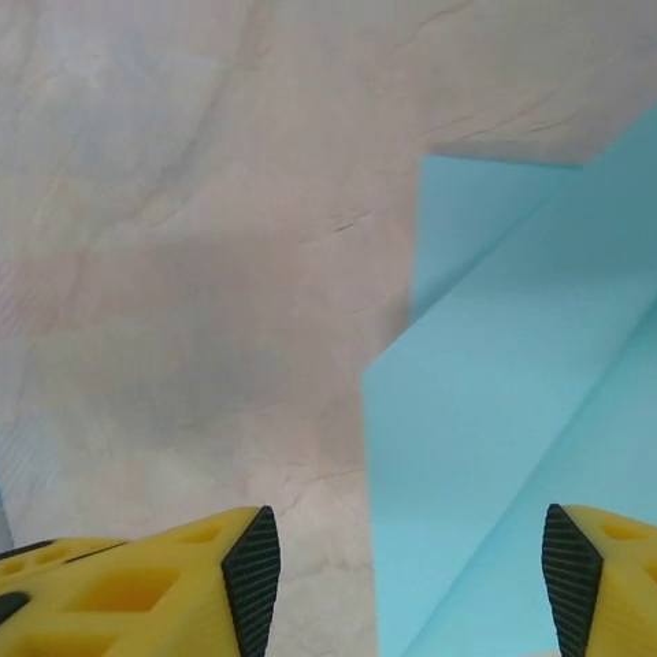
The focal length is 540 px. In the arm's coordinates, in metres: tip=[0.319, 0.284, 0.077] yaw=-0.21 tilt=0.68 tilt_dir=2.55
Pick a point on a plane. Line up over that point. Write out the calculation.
Plane: at (613, 411)
Where the gripper would land: (556, 417)
Error right in the image ≈ 0.014 m
Error up in the image ≈ 0.005 m
Image right, in the arm's axes = (cos(yaw), sin(yaw)) = (cos(-0.21), sin(-0.21)) = (0.978, -0.208)
Image up, in the arm's axes = (-sin(yaw), cos(yaw)) = (0.208, 0.978)
Move = error right · image right + error up · image up = 0.014 · (0.978, -0.208) + 0.005 · (0.208, 0.978) = (0.015, 0.002) m
Goal = tip + move = (0.319, 0.284) + (0.015, 0.002) = (0.334, 0.286) m
Length of the move = √(0.015² + 0.002²) = 0.015 m
Lined up before the move (within 0.02 m)? 0.015 < 0.02, so yes
